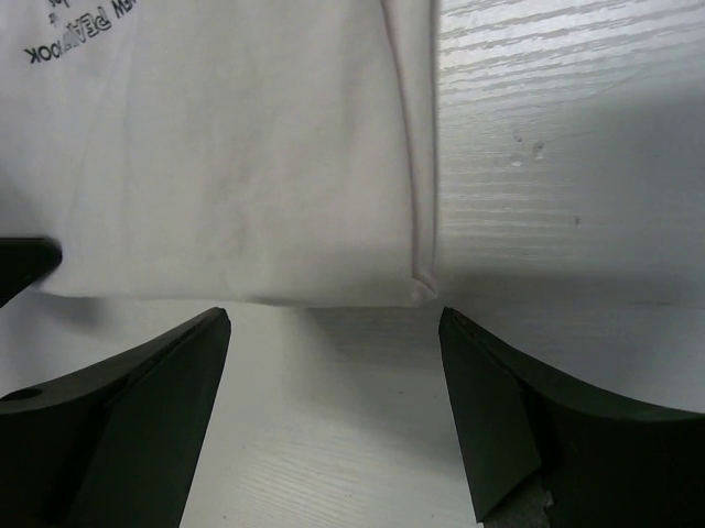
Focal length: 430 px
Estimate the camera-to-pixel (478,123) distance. It's about 123 millimetres away.
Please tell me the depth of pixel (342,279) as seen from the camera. Around 163 millimetres.
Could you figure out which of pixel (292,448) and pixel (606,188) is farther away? Pixel (292,448) is the farther one.
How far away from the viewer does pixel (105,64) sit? Depth: 181 millimetres.
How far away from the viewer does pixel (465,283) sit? About 142 millimetres from the camera.
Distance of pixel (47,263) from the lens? Estimated at 214 millimetres.
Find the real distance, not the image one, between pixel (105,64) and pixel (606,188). 196 millimetres
